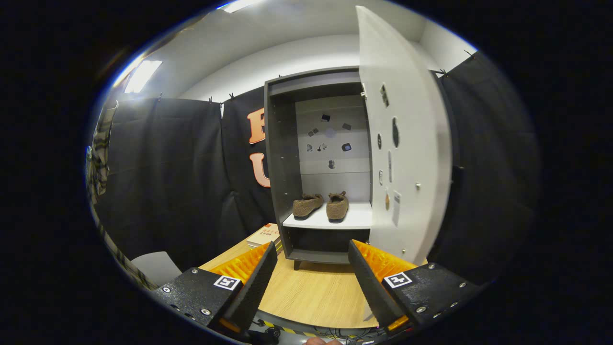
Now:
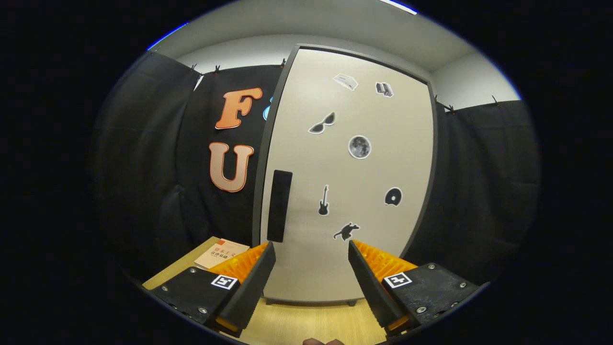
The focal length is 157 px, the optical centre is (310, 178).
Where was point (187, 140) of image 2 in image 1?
[231, 156]
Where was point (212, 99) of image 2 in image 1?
[239, 121]
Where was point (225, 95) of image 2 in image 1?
[248, 116]
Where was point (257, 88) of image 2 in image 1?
hidden
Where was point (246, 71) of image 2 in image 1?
[256, 92]
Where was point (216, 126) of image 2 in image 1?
[250, 142]
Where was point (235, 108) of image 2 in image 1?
[259, 125]
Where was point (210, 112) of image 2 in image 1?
[242, 132]
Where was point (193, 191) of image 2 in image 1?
[245, 195]
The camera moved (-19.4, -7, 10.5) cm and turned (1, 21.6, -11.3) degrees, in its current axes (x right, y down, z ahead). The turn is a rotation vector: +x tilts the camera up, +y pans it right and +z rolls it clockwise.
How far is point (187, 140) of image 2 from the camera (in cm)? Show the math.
Match in image 1: (231, 156)
Lens distortion: too large to triangulate
Depth by eye ≈ 75.8 cm
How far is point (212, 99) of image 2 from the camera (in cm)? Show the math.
Match in image 1: (239, 121)
Lens distortion: too large to triangulate
Depth by eye ≈ 73.8 cm
